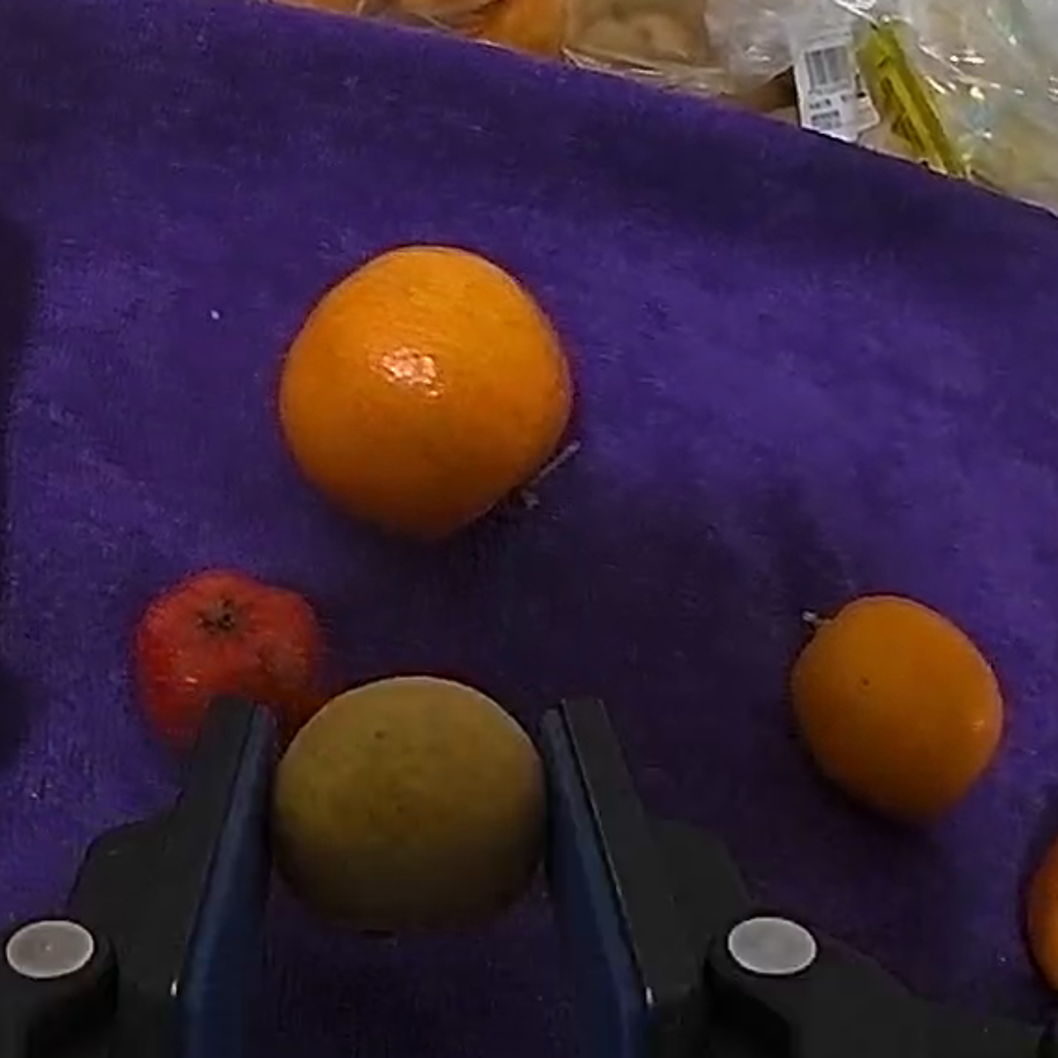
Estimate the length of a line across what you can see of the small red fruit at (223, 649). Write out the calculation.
Physical size: about 2.4 cm
Edge pixels: (133, 667), (322, 631)
Apparent size = sqrt((322 - 133)^2 + (667 - 631)^2) = 192 px
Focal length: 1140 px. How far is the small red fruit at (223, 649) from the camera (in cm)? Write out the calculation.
Distance = focal length * physical size / apparent size = 1140 * 2.4 / 192 = 14.2 cm
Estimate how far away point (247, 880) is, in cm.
9.6
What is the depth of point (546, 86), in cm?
22.4
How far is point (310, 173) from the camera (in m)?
0.216
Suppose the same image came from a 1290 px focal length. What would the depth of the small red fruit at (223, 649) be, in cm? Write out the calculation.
Distance = focal length * physical size / apparent size = 1290 * 2.4 / 192 = 16.1 cm
